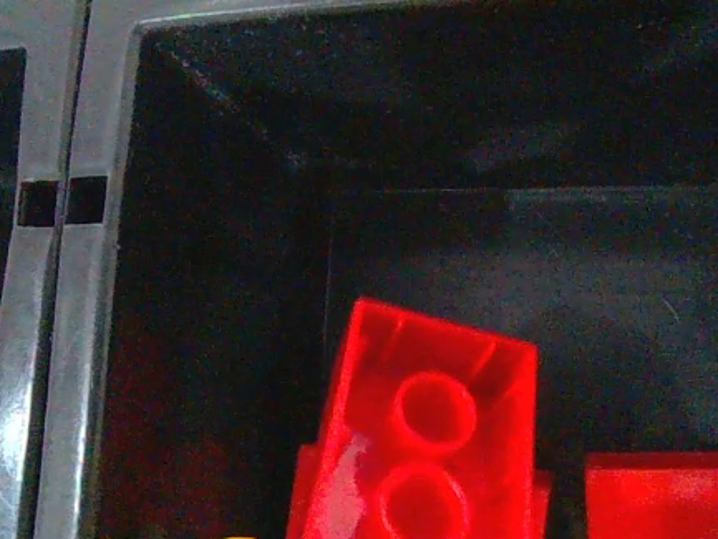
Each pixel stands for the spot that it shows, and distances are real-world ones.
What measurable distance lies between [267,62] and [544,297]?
79 mm

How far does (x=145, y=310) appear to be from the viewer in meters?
0.101

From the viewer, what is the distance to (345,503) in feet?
0.315

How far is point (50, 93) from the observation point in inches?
4.01

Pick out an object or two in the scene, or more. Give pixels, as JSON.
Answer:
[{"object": "tilted red lego", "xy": [417, 476]}]

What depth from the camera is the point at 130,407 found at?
97 millimetres

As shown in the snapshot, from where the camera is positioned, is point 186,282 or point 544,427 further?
point 544,427

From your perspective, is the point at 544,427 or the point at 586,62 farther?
the point at 544,427

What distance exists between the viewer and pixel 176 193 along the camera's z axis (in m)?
0.108

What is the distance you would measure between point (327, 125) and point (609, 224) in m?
0.066

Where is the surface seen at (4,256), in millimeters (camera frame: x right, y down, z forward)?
(-104, -4, 199)

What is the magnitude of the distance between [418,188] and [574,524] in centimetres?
8.4

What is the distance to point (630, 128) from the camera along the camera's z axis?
0.116 metres

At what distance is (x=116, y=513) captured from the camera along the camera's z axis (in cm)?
9.3

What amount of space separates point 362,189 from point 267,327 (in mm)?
45

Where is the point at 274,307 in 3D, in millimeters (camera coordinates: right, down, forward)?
(-18, 8, 138)

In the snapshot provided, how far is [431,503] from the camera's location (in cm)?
9.3

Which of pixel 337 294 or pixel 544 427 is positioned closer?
pixel 544 427
